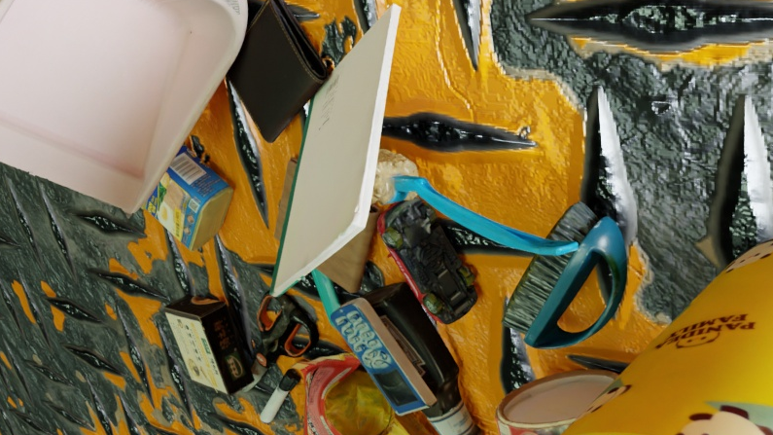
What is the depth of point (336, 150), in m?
0.711
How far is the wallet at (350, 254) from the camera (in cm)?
88.6
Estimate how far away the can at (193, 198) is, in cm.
100.8
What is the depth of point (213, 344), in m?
1.096
